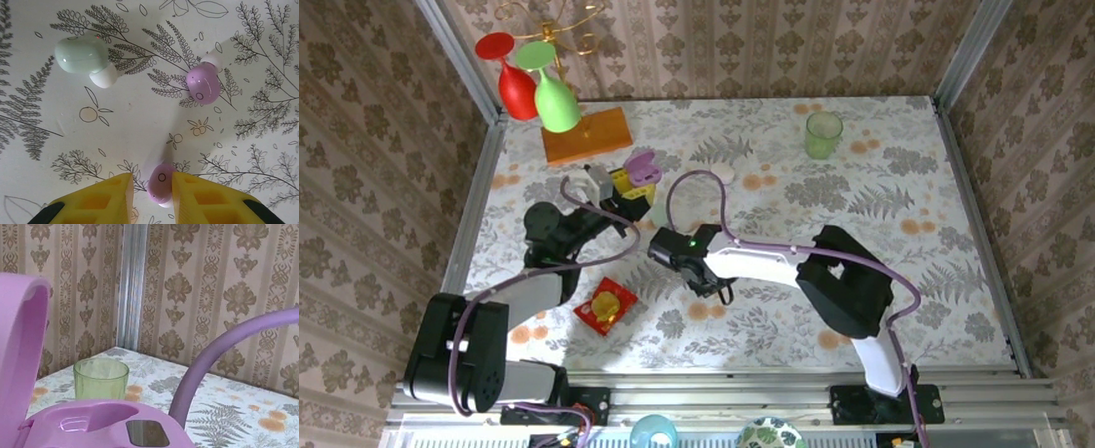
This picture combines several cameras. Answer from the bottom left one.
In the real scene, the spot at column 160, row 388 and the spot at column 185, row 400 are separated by 0.587 m, point to point.
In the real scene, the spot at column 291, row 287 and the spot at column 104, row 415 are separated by 0.734 m, point to point.
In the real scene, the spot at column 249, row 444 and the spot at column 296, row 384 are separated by 0.274 m, point to point.
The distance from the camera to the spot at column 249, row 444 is 0.582 m.
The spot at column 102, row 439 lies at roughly 0.083 m from the camera.
